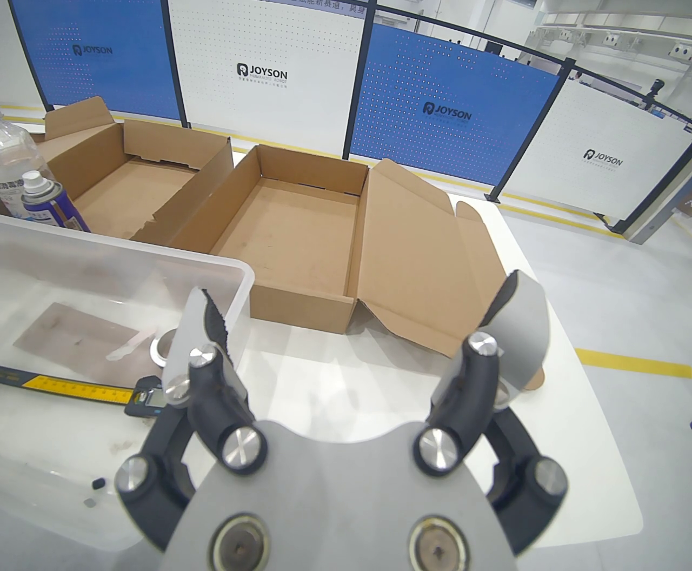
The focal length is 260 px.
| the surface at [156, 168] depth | 47.4 centimeters |
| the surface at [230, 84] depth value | 203.4 centimeters |
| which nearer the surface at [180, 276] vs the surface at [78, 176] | the surface at [180, 276] |
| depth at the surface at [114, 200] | 39.8 centimeters |
